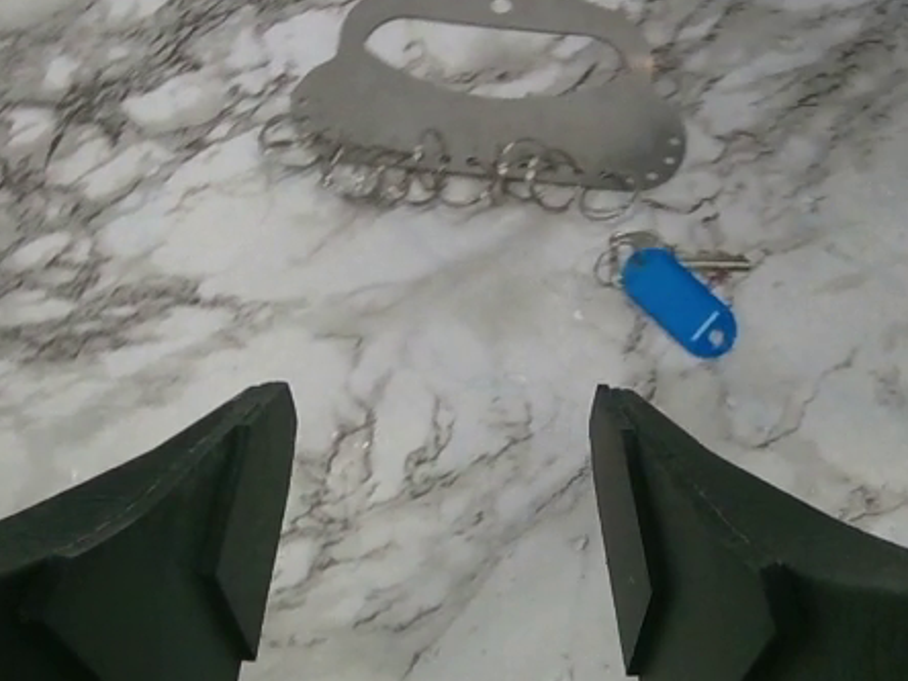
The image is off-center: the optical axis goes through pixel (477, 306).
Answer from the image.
Give the position of the blue key in the camera frame (x right, y up, z forward), in inches.
(2.6, 0.3, 11.4)
